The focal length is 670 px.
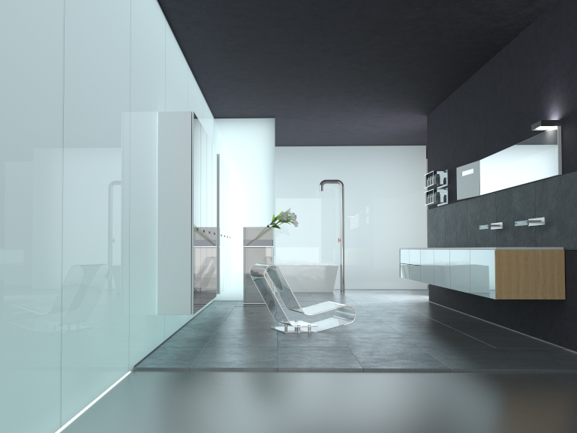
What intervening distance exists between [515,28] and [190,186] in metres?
4.51

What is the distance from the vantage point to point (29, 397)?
3.42m

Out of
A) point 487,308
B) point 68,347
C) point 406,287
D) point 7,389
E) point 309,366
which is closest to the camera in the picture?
point 7,389

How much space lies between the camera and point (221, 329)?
8750 millimetres

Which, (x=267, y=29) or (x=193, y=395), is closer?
(x=193, y=395)

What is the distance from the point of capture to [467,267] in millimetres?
8295

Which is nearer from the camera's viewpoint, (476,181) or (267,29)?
(267,29)

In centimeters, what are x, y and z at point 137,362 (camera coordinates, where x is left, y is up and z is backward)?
(141, -136, -613)

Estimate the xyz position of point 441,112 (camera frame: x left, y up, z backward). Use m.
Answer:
(-2.85, 1.93, -12.62)

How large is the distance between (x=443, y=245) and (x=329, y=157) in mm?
5922

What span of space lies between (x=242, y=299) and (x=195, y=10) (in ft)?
23.8

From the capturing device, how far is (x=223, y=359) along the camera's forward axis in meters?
6.38

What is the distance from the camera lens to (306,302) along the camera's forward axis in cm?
1320

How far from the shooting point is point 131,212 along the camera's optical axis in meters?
5.90

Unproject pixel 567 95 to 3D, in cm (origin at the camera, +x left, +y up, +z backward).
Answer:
(-295, 128, -723)

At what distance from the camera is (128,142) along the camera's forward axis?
5801 millimetres

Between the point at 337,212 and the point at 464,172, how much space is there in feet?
22.9

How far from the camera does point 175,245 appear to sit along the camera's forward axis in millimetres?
7163

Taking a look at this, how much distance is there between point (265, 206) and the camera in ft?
44.9

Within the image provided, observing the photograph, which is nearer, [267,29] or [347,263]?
[267,29]

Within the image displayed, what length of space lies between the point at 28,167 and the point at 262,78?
7.52 metres

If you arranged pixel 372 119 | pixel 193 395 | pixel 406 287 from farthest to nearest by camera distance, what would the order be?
pixel 406 287
pixel 372 119
pixel 193 395

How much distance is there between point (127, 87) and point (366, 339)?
13.3 feet
